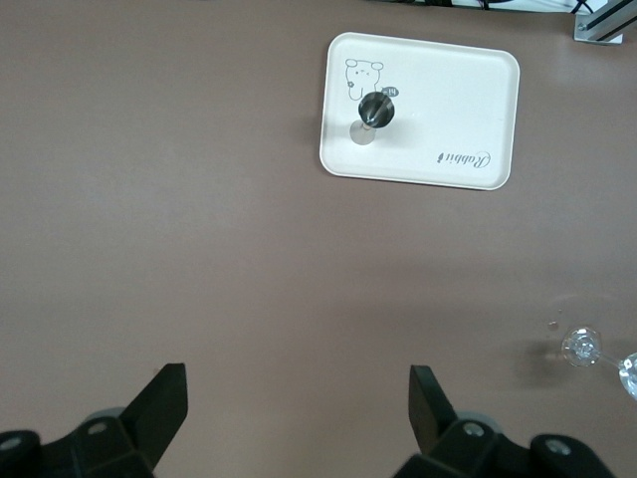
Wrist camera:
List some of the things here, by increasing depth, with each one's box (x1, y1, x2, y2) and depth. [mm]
white rectangular tray: [319, 33, 520, 190], 616 mm
clear wine glass: [561, 326, 637, 400], 648 mm

